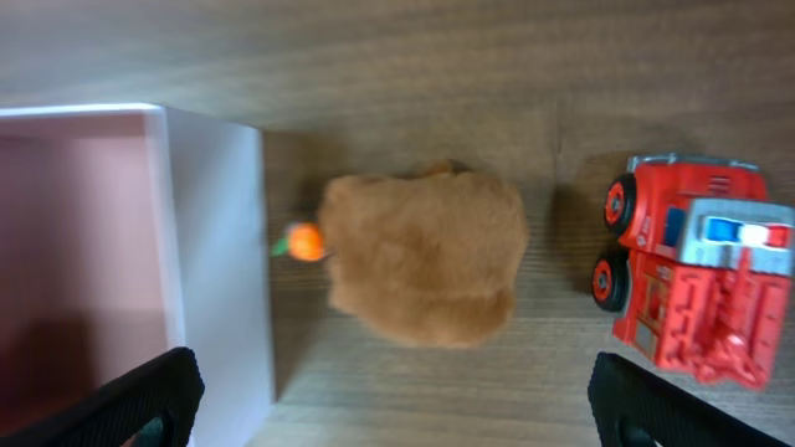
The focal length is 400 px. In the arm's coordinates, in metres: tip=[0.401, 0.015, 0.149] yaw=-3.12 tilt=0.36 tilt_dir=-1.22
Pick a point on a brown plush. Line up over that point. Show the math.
Brown plush: pixel (426, 235)
Where the gripper would land: (425, 255)
Offset right in the picture ~ 0.003 m
Offset up in the picture ~ 0.020 m
Picture right, in the arm's axes = (cos(yaw), sin(yaw)) = (cos(-3.12), sin(-3.12)) = (-1.000, -0.022)
Picture up, in the arm's axes = (-sin(yaw), cos(yaw)) = (0.022, -1.000)
Move = offset right * picture right + offset up * picture up = 0.003 * (-1.000, -0.022) + 0.020 * (0.022, -1.000) = (-0.003, -0.020) m
Target = tip + move = (0.401, 0.015) + (-0.003, -0.020) = (0.398, -0.005) m
Length of the move = sqrt((-0.003)**2 + (-0.020)**2) = 0.02022 m
Lined up before the move (within 0.02 m)? 0.02022 >= 0.02, so no
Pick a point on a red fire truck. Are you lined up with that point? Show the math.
Red fire truck: pixel (693, 286)
Where the gripper would land: (425, 255)
Offset right in the picture ~ 0.115 m
Offset up in the picture ~ 0.003 m
Picture right, in the arm's axes = (cos(yaw), sin(yaw)) = (cos(-3.12), sin(-3.12)) = (-1.000, -0.022)
Picture up, in the arm's axes = (-sin(yaw), cos(yaw)) = (0.022, -1.000)
Move = offset right * picture right + offset up * picture up = 0.115 * (-1.000, -0.022) + 0.003 * (0.022, -1.000) = (-0.115, -0.006) m
Target = tip + move = (0.401, 0.015) + (-0.115, -0.006) = (0.286, 0.009) m
Length of the move = sqrt((-0.115)**2 + (-0.006)**2) = 0.115 m
Lined up (within 0.02 m)? 0.115 >= 0.02, so no
